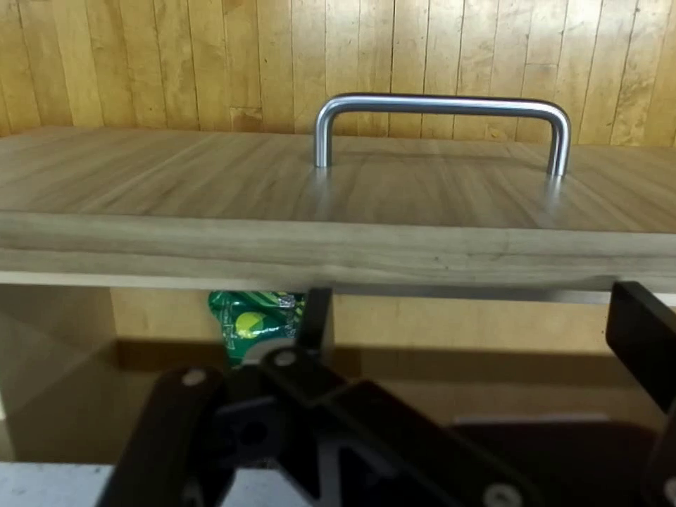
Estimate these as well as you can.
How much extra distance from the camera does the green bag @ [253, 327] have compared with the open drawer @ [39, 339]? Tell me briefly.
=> The green bag @ [253, 327] is farther by 0.04 metres.
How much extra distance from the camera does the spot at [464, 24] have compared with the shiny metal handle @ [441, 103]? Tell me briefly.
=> The spot at [464, 24] is farther by 0.63 metres.
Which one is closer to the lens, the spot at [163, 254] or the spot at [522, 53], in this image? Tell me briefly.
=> The spot at [163, 254].
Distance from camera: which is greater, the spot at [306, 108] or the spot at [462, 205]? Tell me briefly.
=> The spot at [306, 108], by depth.
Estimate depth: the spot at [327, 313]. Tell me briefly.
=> Depth: 0.14 metres.
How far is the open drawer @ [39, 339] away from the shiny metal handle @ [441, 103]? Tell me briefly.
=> Estimated: 0.20 metres.
